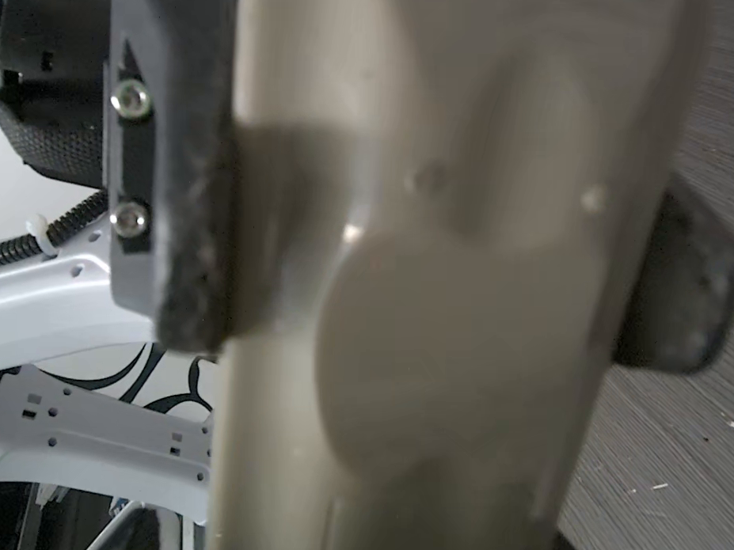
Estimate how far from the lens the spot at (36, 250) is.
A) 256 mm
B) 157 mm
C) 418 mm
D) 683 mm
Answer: A)
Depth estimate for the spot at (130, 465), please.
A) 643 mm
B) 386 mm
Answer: B)
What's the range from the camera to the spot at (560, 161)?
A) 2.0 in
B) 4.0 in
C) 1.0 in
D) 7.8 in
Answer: A)
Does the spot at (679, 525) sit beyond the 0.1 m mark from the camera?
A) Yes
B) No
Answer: A)
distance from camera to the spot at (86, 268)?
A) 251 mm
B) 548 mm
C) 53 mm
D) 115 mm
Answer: A)
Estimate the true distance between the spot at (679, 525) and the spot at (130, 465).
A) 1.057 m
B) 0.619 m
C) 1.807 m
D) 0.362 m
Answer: D)
